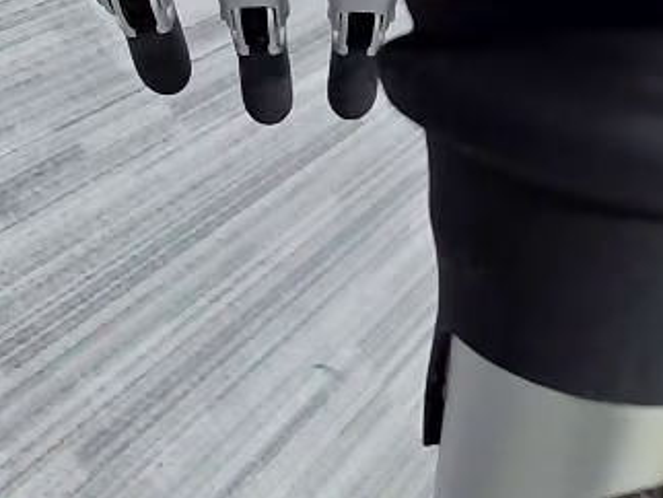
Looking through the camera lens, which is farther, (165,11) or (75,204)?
(75,204)

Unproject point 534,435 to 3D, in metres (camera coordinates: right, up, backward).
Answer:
(0.023, -0.021, -0.071)

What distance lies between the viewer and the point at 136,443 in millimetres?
619

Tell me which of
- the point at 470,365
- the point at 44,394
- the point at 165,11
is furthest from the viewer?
the point at 44,394

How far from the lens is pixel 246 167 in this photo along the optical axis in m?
0.747

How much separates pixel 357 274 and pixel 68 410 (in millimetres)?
346

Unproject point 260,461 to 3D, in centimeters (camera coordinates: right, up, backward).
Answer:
(-7.1, -21.7, -66.9)

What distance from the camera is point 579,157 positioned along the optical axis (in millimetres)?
51

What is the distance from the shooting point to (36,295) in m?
0.610

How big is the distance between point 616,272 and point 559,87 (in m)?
0.018

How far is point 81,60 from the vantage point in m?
0.684

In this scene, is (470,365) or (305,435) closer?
(470,365)

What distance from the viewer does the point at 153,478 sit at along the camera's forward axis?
0.619 m

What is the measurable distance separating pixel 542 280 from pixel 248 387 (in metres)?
0.646

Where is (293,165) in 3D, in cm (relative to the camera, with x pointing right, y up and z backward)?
(-4.7, 10.5, -78.1)

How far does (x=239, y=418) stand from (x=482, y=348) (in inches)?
24.79

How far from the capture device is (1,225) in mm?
610

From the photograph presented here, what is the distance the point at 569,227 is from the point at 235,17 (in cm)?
14.7

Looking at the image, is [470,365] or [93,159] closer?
[470,365]

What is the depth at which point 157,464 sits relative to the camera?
2.048 feet

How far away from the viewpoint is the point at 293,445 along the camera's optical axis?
691 millimetres

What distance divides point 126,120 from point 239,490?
405 millimetres

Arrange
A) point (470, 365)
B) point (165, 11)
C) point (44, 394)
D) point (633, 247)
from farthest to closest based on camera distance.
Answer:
point (44, 394)
point (165, 11)
point (470, 365)
point (633, 247)
